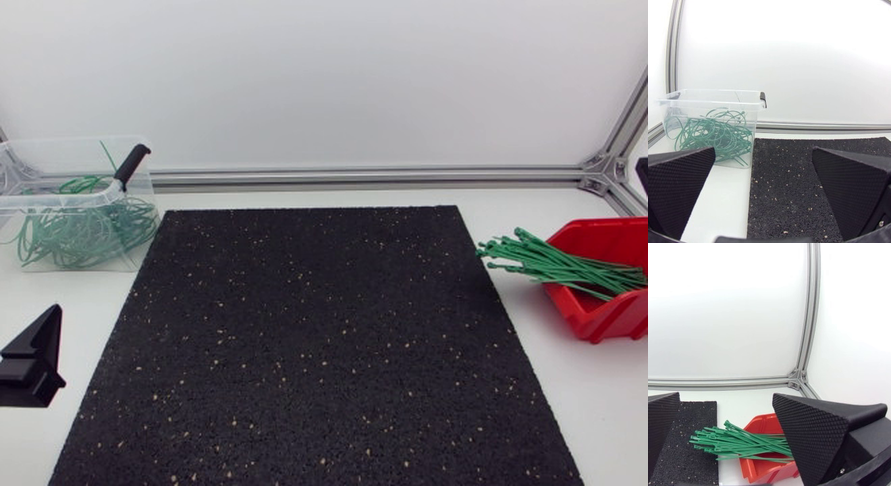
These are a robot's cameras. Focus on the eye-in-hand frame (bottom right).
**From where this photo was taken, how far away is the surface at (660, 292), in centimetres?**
It's 39.2 centimetres away.

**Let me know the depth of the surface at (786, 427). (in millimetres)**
The surface at (786, 427) sits about 92 millimetres away.

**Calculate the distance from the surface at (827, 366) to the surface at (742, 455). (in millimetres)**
My estimate is 410 millimetres.

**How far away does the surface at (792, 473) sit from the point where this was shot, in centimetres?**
That's 29.7 centimetres.

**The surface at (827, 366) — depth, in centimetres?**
Depth: 54.3 centimetres.

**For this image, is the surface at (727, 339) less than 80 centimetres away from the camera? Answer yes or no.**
Yes.

